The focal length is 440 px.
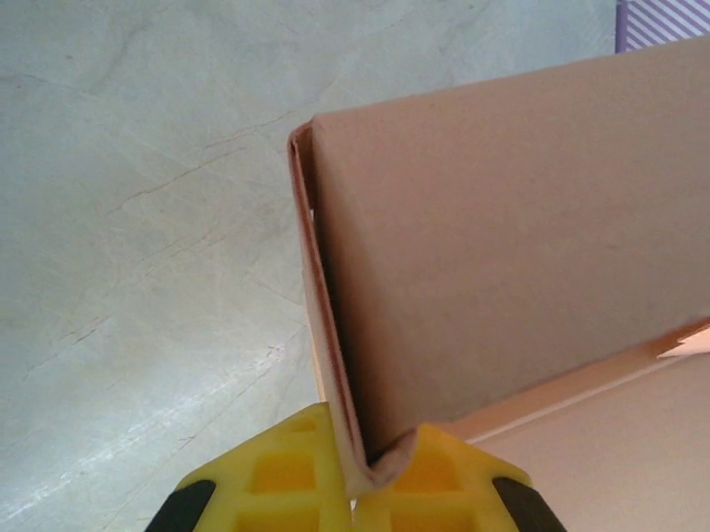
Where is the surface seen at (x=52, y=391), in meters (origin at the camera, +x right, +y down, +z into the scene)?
(-0.126, 0.053, 0.184)

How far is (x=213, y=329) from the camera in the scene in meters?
0.23

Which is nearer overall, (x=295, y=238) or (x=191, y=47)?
(x=191, y=47)

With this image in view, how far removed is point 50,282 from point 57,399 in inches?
2.03

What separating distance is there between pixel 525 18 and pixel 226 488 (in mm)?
427

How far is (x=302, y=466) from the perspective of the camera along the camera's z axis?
70 mm

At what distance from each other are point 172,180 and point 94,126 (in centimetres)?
3.7

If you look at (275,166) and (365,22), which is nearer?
(275,166)

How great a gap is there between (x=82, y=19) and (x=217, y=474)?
0.19m

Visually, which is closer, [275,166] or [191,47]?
[191,47]

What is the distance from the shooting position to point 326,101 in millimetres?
251

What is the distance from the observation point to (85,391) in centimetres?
19.2

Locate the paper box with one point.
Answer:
[510, 245]

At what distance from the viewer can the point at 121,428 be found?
0.20 m

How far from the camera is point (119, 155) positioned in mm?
186

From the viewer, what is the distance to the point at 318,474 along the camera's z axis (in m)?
0.07

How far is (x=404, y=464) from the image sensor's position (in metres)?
0.07

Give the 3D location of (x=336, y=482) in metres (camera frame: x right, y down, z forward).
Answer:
(-0.002, 0.031, 0.062)
